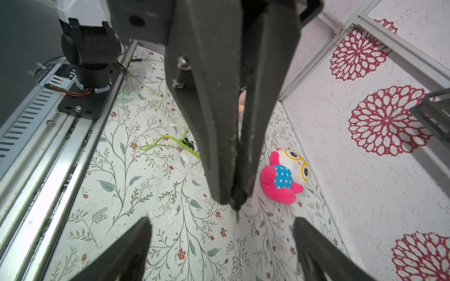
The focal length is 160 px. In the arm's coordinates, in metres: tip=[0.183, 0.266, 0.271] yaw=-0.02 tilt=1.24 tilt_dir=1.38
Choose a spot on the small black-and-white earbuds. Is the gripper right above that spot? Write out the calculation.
Small black-and-white earbuds: at (188, 142)
Where the gripper would land: (155, 266)
Error right in the picture ≈ 0.010 m
Error up in the picture ≈ 0.249 m
Picture right, in the arm's axes = (cos(yaw), sin(yaw)) = (cos(-0.02), sin(-0.02)) = (1.000, -0.020)
Picture up, in the arm's axes = (-sin(yaw), cos(yaw)) = (0.020, 1.000)
Move = error right × picture right + error up × picture up = 0.010 × (1.000, -0.020) + 0.249 × (0.020, 1.000) = (0.015, 0.249) m
New position = tip + move = (0.183, 0.266) + (0.015, 0.249) = (0.198, 0.515) m
Distance to move = √(0.015² + 0.249²) = 0.249 m
Lined up (within 0.02 m)? 0.249 ≥ 0.02, so no
